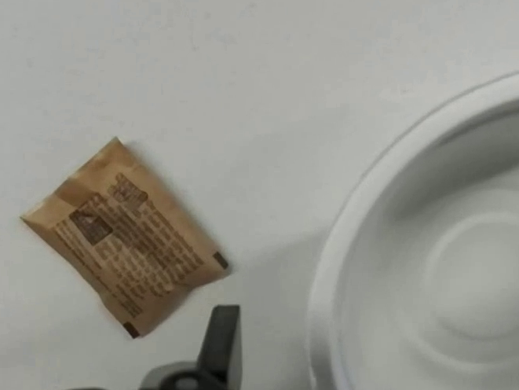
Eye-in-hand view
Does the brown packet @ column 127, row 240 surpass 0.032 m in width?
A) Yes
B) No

A) Yes

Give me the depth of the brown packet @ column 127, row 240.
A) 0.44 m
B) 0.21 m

B) 0.21 m

